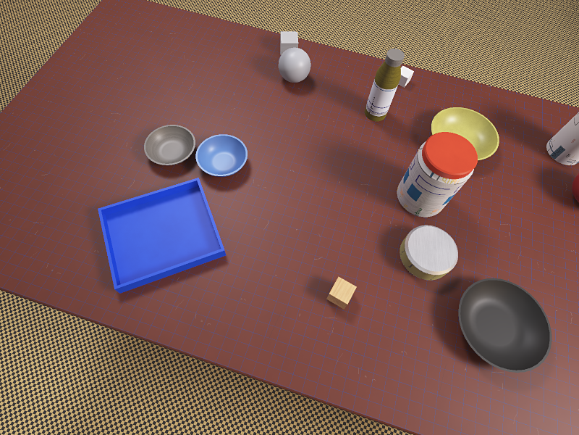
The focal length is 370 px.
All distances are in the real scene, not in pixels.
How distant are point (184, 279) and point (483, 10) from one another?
2.504 metres

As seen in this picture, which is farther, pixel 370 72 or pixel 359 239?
pixel 370 72

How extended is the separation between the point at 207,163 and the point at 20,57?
1.863 metres

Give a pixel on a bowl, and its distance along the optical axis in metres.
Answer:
(504,325), 0.567 metres

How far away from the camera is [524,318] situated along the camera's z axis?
22.34 inches

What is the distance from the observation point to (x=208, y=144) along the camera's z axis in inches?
26.79

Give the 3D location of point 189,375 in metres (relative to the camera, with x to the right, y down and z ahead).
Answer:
(-0.337, 0.532, 1.248)

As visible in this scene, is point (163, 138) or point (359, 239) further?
point (163, 138)

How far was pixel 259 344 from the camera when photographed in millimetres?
543

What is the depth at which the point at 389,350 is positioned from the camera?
54.6cm

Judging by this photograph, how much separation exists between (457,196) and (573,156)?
236 millimetres

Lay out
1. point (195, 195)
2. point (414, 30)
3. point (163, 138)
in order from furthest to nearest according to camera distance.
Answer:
point (414, 30) → point (163, 138) → point (195, 195)

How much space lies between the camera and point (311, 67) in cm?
80.9

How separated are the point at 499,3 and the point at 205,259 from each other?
2589 mm

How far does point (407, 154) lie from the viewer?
713mm

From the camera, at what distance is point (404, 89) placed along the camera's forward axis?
0.791 m

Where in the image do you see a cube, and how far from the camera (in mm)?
(341, 293), 551 mm

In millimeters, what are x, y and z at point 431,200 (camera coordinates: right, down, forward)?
(228, -27, 595)

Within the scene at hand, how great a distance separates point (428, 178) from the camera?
55.9 centimetres
